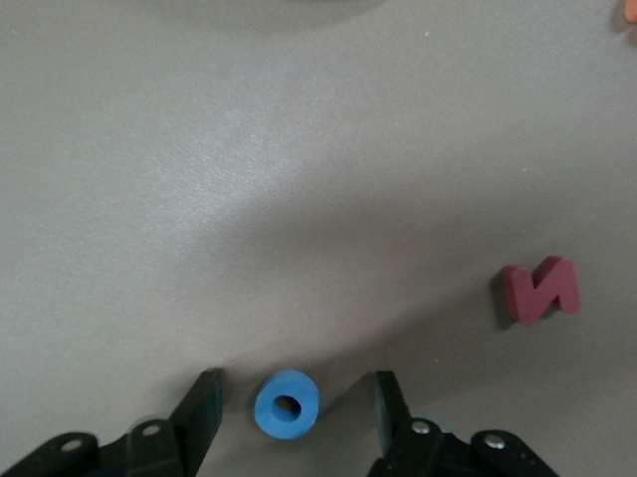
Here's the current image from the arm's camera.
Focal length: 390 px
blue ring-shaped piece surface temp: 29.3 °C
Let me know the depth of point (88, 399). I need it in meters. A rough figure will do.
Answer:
I'd say 0.15 m.
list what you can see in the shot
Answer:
Blue ring-shaped piece, red letter, black gripper fingers, bit of an orange object at the top right corner
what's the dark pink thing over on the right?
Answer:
It's a letter-shaped piece that looks like an N.
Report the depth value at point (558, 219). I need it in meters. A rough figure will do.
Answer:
Approximately 0.15 m.
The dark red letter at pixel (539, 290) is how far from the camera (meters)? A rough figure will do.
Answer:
Around 0.14 m.
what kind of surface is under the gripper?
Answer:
Plain light grey surface
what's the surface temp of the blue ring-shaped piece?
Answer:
The blue ring-shaped piece is at 29.3 °C.
